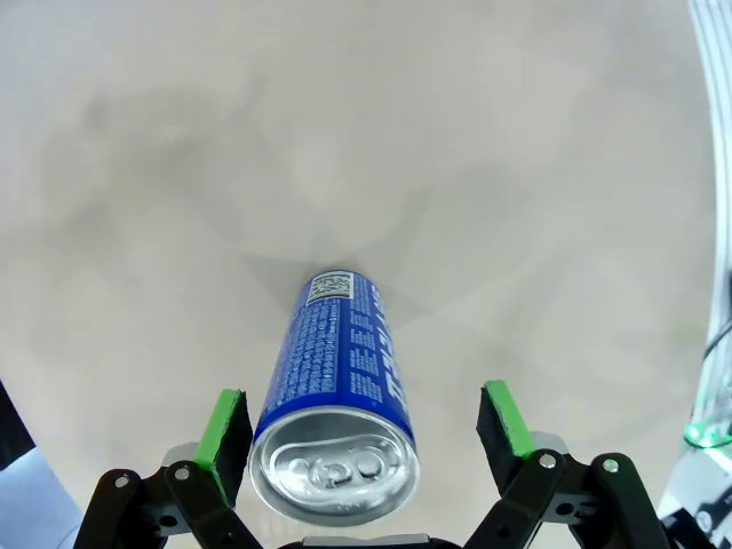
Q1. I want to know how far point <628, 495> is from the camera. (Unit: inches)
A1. 2.9 in or so.

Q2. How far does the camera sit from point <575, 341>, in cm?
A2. Somewhere near 25.3 cm.

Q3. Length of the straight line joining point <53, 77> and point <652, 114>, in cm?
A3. They're about 38.3 cm apart.

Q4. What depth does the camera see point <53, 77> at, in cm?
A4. 18.5 cm or so.

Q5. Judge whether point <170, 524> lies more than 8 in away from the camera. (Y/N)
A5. N

